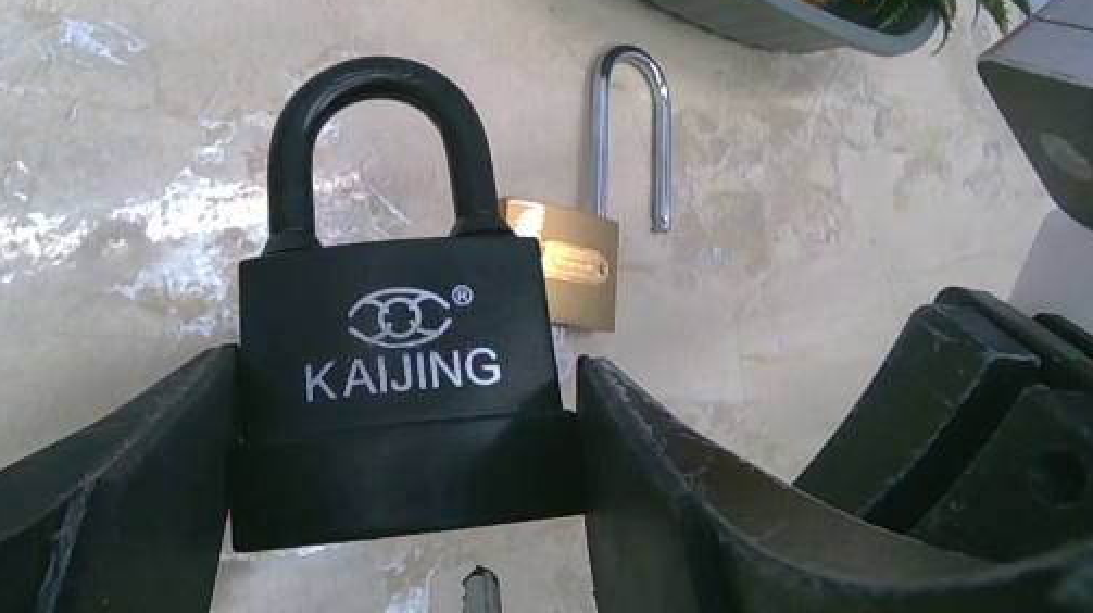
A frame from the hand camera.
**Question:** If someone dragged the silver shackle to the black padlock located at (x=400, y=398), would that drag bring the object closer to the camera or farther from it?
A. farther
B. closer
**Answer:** B. closer

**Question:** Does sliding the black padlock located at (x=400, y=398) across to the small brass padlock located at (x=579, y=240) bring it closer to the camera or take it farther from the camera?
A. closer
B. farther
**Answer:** B. farther

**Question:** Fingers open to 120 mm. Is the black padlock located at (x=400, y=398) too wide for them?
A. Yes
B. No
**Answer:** B. No

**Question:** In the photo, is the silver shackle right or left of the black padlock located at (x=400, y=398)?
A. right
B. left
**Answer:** A. right

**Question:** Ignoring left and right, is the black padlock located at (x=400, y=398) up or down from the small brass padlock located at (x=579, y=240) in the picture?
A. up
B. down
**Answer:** B. down

